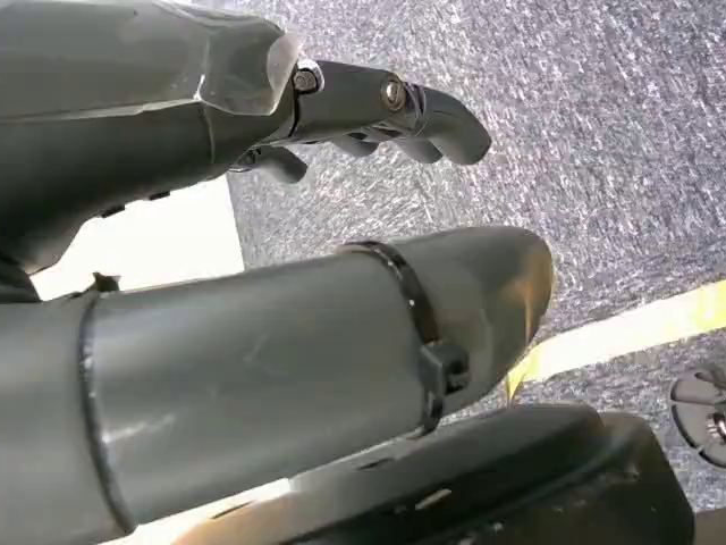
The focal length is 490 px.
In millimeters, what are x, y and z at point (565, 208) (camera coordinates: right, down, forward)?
(256, -81, 624)

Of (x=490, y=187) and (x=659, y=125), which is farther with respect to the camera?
(x=490, y=187)

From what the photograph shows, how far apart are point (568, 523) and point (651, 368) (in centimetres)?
57.3

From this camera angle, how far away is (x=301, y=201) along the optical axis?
1052 millimetres

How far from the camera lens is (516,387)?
0.674 m

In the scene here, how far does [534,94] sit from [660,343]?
1.142 ft

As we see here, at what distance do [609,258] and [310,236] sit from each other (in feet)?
1.982

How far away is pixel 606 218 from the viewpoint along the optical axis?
587mm

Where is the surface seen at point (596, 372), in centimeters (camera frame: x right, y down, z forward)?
(28.1, 12.1, 59.3)

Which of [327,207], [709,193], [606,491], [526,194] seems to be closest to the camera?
[606,491]

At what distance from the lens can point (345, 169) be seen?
0.938 m

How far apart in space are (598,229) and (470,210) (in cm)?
19.3

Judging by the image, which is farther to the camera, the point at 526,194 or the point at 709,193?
the point at 526,194

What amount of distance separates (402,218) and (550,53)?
32.8 centimetres

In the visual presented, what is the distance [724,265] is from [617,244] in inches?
4.24

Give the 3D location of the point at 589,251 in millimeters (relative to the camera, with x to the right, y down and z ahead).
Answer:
(277, -26, 602)

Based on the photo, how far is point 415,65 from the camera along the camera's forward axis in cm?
80.6

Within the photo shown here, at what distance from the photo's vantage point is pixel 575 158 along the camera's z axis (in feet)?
2.012

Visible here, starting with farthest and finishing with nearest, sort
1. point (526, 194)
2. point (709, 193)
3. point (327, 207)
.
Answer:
point (327, 207)
point (526, 194)
point (709, 193)

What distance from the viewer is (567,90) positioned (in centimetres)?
62.0

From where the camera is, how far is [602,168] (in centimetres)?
58.8

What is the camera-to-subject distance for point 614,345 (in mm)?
577
